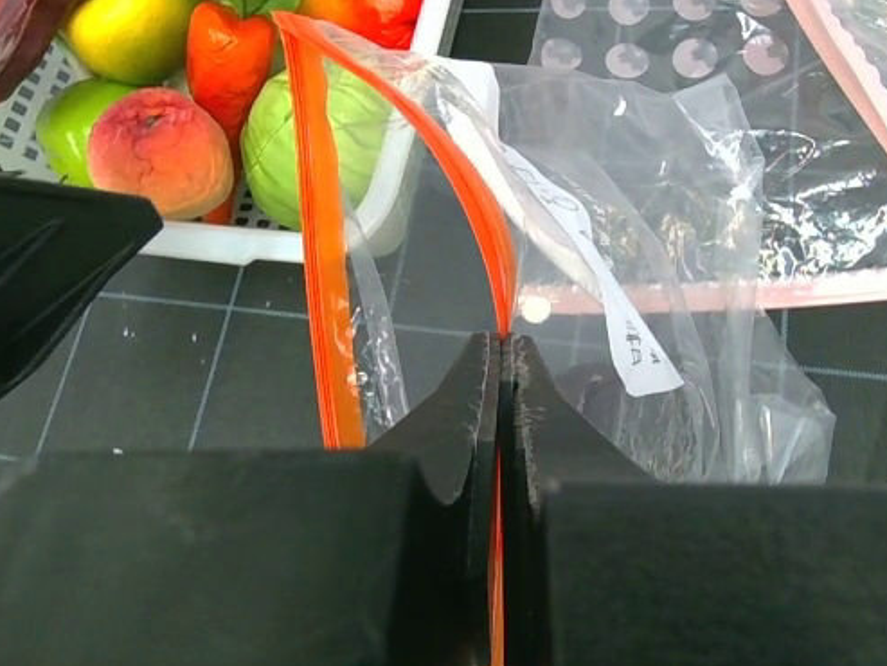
- In a left-right flipped copy of this image, is the gripper to the right or left of the green apple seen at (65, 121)?
- left
- If the green apple were removed, would the number of items to the right of the gripper, from the camera's view, go down?
- no
